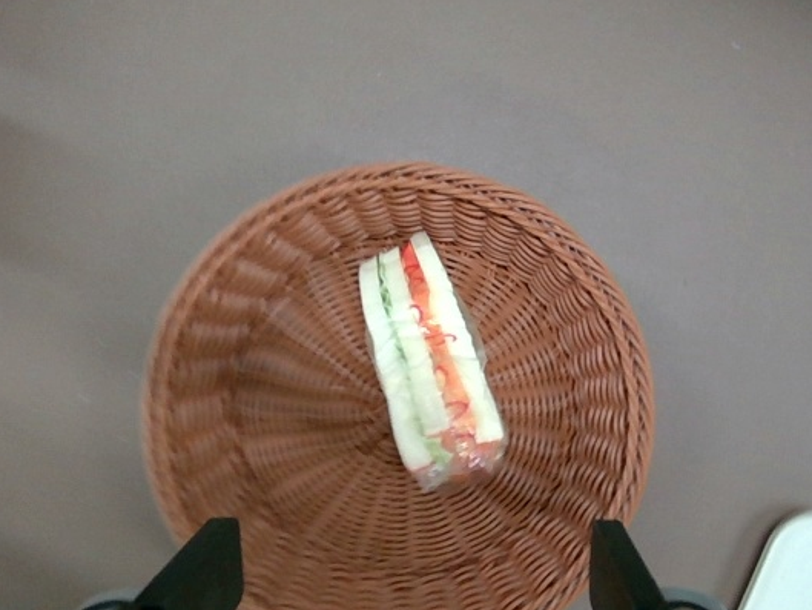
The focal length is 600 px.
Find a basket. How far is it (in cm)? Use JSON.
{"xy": [373, 572], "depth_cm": 38.6}
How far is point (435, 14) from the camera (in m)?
0.381
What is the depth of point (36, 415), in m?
0.385
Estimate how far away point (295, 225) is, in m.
0.343
